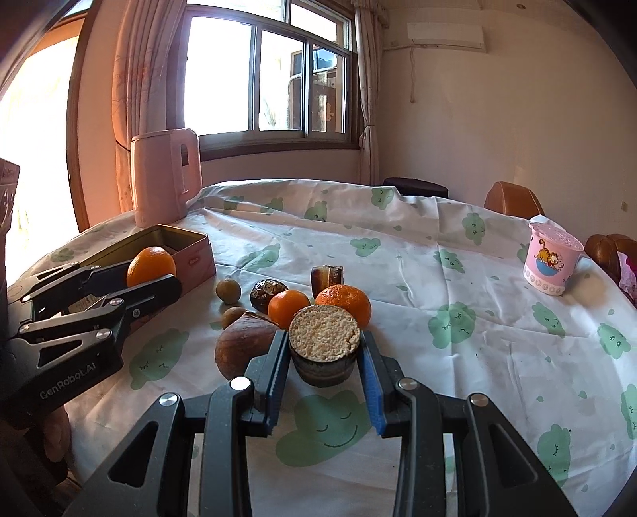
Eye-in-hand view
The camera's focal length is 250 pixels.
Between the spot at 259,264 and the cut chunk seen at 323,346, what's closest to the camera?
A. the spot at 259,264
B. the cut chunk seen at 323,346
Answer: B. the cut chunk seen at 323,346
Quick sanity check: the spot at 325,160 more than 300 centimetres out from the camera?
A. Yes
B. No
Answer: B. No
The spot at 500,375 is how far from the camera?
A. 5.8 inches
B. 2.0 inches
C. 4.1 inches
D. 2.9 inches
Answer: A. 5.8 inches
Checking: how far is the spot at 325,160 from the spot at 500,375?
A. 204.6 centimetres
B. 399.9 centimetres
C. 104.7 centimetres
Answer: A. 204.6 centimetres
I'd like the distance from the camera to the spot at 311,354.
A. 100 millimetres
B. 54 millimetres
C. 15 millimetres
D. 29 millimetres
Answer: A. 100 millimetres
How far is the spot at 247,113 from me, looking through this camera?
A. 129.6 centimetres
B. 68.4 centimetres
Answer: A. 129.6 centimetres
